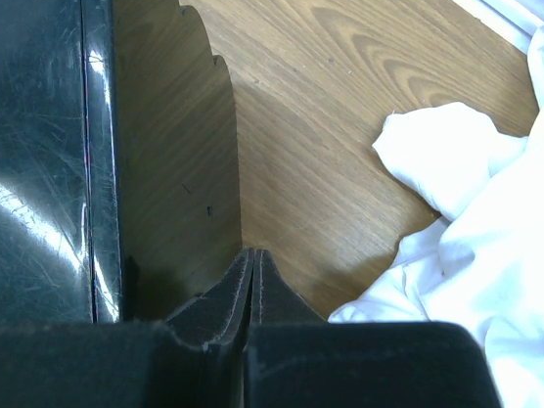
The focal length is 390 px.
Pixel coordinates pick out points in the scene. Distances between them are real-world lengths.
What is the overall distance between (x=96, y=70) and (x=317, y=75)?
0.682 feet

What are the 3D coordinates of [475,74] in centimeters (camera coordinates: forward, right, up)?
(27.0, 14.3, 9.1)

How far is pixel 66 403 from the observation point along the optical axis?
3.0 centimetres

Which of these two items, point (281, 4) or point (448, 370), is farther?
point (281, 4)

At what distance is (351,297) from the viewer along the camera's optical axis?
272mm

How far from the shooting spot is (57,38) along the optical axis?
9.8cm

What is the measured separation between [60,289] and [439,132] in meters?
0.230

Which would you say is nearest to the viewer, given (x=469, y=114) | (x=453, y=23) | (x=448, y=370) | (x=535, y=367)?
(x=448, y=370)

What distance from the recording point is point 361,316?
21.5 centimetres

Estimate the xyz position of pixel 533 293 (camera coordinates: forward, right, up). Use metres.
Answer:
(0.188, 0.129, -0.044)

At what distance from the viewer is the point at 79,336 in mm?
33

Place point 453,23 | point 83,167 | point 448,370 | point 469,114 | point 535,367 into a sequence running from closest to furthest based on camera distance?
point 448,370
point 83,167
point 535,367
point 469,114
point 453,23

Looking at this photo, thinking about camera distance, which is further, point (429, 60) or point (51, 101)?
point (429, 60)

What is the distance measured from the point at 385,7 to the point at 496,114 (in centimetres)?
11.0

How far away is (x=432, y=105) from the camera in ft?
0.891

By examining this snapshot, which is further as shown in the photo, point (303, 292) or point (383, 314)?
point (303, 292)

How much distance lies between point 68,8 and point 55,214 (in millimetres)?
53

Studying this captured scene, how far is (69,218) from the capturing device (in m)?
0.095

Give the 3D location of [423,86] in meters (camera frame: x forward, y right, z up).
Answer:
(0.273, 0.108, 0.084)

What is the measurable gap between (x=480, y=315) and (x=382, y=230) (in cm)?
8.2

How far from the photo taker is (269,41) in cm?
28.4

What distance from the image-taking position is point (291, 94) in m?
0.281

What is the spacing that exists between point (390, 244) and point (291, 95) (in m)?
0.129
